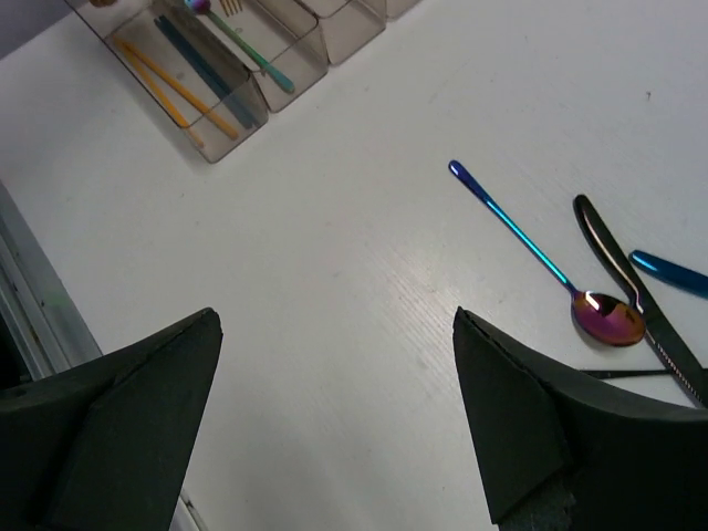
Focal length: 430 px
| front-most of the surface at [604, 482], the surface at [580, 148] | The surface at [604, 482] |
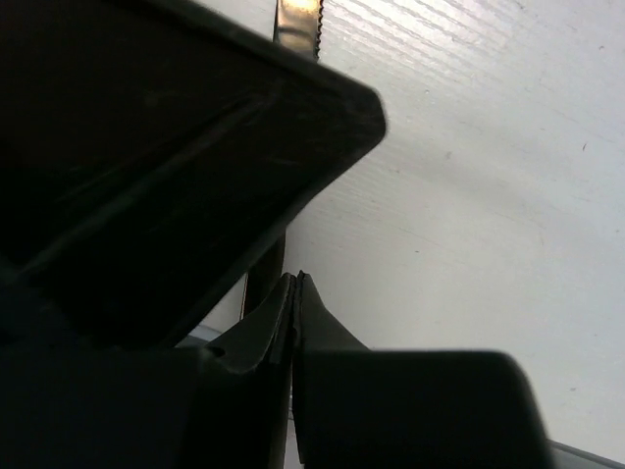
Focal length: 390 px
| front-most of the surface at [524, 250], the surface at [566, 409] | The surface at [524, 250] |
